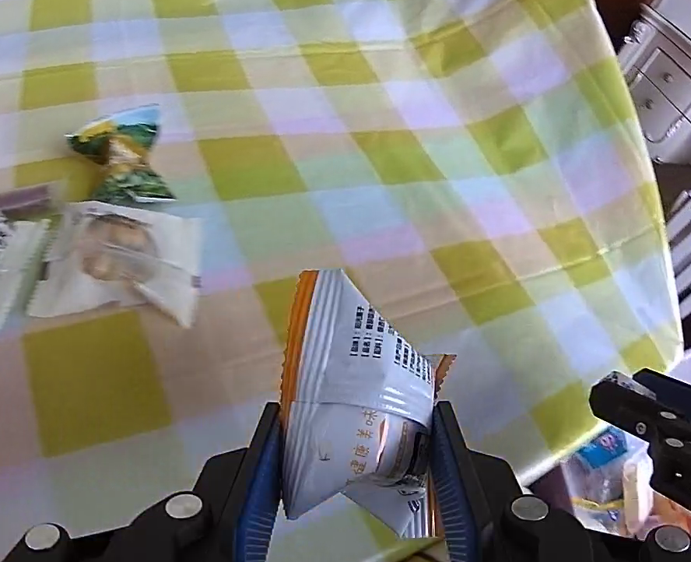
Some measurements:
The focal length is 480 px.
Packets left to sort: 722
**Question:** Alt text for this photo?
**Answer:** A gripper holds a small wrapped packet over a table with other wrapped items on it.

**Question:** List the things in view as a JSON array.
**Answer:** ["gripper", "white and orange packet", "green wrapped snack", "clear and white wrapped snack", "checked tablecloth", "white drawers", "container of packaged items"]

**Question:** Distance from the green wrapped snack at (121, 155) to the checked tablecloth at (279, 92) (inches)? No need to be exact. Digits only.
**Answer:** 6

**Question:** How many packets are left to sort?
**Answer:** 722 packets

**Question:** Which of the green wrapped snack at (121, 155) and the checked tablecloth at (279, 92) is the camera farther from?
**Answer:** checked tablecloth

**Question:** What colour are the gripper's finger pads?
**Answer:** Blue

